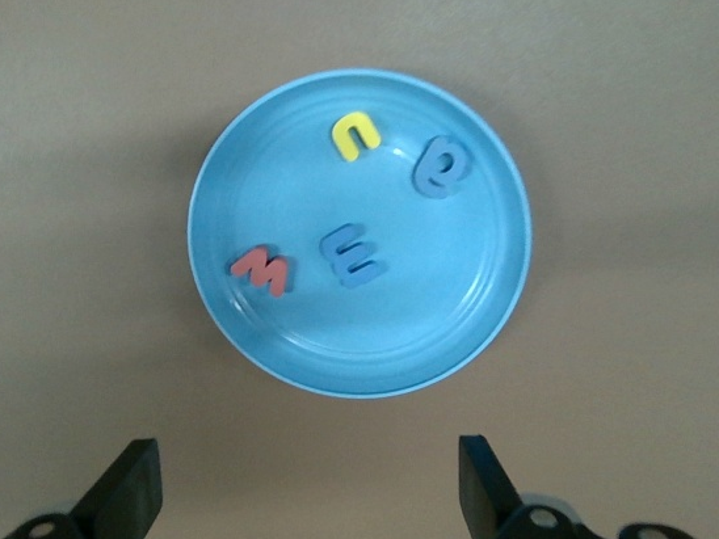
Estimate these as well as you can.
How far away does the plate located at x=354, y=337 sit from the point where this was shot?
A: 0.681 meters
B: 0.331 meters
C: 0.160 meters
B

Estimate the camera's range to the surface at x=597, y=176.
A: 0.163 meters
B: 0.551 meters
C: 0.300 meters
C

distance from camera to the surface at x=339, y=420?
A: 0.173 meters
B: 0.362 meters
B

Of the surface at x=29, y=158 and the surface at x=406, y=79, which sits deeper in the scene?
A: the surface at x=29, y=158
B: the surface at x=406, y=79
A

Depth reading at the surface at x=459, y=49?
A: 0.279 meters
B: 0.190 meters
A

